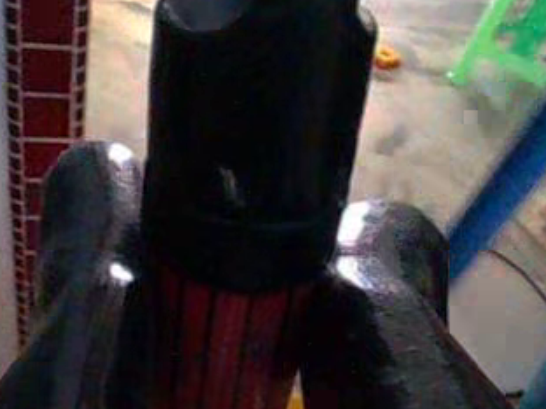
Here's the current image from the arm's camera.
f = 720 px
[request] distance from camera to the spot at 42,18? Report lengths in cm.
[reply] 56.5 centimetres
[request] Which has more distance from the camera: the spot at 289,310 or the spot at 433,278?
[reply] the spot at 433,278
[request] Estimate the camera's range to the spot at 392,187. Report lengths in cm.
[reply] 138.1 centimetres
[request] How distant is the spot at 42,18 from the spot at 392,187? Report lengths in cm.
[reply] 92.1 centimetres
